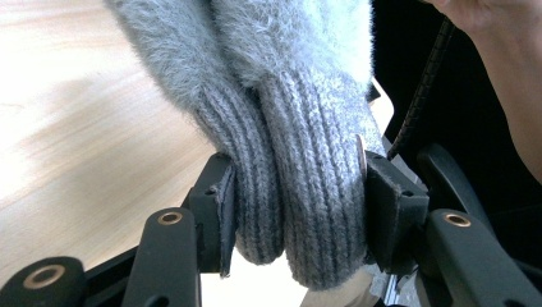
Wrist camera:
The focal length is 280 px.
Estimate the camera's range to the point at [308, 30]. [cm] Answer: 8.4 centimetres.
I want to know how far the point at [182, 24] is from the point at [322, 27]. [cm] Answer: 4.3 centimetres.
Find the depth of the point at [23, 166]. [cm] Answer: 15.7 centimetres.
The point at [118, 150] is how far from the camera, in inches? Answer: 7.5 inches.
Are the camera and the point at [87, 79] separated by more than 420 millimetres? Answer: No.
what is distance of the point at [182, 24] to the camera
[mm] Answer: 84 millimetres.
